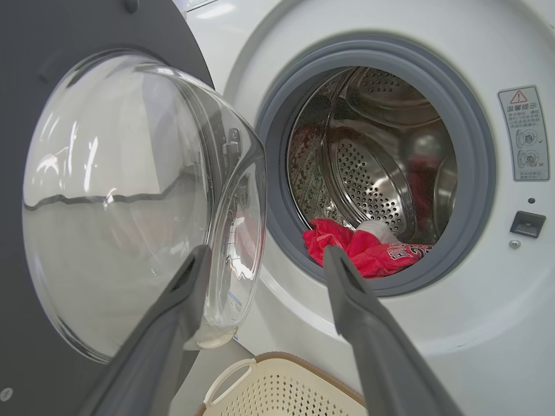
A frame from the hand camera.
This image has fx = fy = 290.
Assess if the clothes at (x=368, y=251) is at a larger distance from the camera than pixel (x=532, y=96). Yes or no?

yes

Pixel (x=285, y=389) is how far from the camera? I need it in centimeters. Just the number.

50.5

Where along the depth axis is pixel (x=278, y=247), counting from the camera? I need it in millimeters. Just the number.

488

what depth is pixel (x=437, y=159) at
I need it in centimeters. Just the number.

59.1

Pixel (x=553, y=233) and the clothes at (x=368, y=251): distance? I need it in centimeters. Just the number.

21.9

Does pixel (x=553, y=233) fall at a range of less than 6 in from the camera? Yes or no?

no

